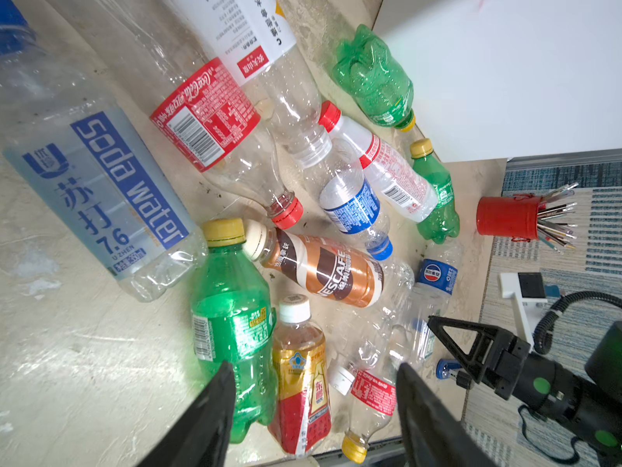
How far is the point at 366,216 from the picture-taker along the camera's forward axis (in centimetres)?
27.6

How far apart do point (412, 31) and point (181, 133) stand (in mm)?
279

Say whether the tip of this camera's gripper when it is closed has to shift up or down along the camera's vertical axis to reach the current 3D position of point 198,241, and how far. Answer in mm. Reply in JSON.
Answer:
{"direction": "up", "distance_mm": 43}

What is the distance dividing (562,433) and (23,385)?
880 mm

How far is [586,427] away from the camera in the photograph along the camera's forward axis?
273mm

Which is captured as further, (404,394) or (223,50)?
(223,50)

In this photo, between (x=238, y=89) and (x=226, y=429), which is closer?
(x=226, y=429)

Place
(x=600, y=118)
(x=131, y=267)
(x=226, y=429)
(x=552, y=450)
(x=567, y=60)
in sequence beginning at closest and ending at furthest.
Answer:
(x=226, y=429), (x=131, y=267), (x=567, y=60), (x=600, y=118), (x=552, y=450)

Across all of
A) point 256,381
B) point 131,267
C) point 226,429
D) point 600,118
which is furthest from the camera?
point 600,118

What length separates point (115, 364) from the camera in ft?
0.641

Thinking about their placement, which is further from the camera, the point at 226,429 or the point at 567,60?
the point at 567,60

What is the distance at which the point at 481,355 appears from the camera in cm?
31.2

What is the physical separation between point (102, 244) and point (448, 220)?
423mm

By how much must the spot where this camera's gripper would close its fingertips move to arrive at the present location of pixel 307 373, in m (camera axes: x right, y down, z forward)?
(-0.004, 0.070, 0.144)

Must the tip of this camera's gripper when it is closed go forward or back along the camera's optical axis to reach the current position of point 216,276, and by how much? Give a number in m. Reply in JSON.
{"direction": "forward", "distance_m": 0.098}

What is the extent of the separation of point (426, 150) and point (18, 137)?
1.318 ft

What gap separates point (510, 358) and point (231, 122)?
364mm

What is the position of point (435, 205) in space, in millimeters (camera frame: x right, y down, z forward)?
(174, -37, 359)

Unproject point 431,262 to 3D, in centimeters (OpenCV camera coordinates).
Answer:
(20.3, 4.5, 44.0)

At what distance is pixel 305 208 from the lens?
29.5 cm

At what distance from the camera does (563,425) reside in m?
0.289

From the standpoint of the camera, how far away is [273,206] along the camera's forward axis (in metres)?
0.227

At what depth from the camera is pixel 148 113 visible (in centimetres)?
16.6

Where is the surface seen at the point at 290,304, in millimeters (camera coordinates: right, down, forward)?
(-20, 62, 248)

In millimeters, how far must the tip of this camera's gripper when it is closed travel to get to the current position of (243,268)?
123

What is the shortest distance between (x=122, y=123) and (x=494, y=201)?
2.369 feet

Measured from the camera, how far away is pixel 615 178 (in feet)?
2.066
